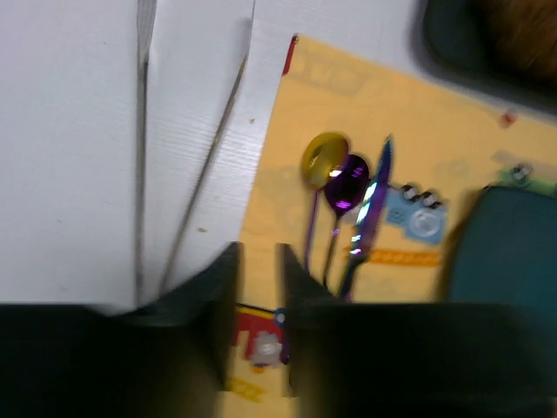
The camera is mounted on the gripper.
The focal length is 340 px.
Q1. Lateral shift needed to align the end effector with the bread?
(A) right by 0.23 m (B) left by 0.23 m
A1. (A) right by 0.23 m

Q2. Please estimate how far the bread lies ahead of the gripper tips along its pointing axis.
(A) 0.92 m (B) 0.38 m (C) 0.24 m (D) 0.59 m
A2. (C) 0.24 m

